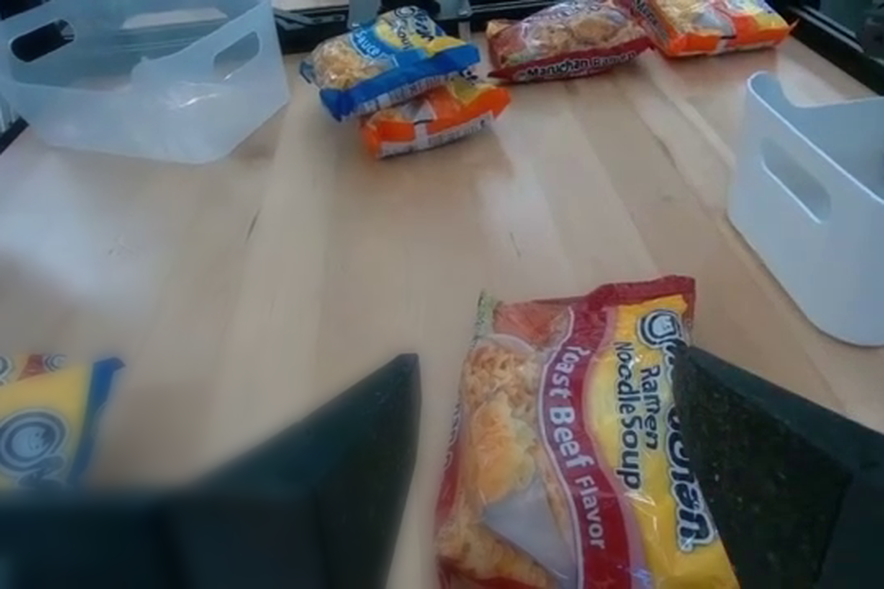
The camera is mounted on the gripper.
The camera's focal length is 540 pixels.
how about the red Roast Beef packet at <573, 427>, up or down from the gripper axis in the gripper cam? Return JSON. {"value": "down"}
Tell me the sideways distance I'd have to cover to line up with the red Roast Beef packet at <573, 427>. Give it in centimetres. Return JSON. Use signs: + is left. {"left_cm": -1.9}
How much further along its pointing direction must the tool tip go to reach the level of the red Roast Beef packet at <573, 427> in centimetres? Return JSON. {"value_cm": 6.8}
